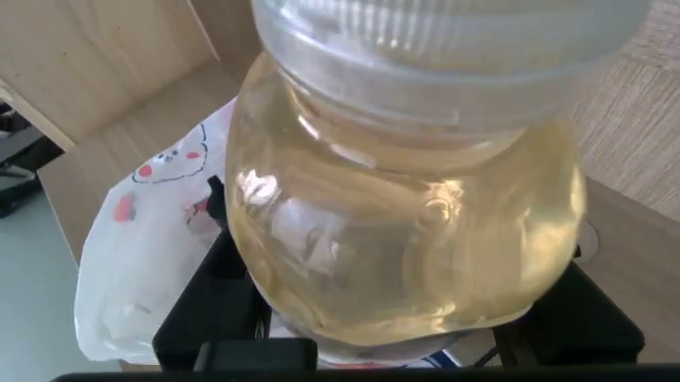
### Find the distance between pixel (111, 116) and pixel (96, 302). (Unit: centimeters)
The direct distance between pixel (111, 116) and pixel (96, 302) works out to 39.4 centimeters.

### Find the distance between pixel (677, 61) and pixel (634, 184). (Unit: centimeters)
The direct distance between pixel (677, 61) and pixel (634, 184) works out to 11.9 centimeters.

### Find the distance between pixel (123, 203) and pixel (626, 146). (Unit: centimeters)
The direct distance between pixel (123, 203) and pixel (626, 146) works out to 44.6 centimeters.

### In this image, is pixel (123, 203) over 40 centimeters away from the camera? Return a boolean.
False

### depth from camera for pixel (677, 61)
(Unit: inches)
Seen from the camera, pixel (677, 61) lies at a depth of 9.4 inches.

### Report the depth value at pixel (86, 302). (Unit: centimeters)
Pixel (86, 302) has a depth from the camera of 27.7 centimeters.

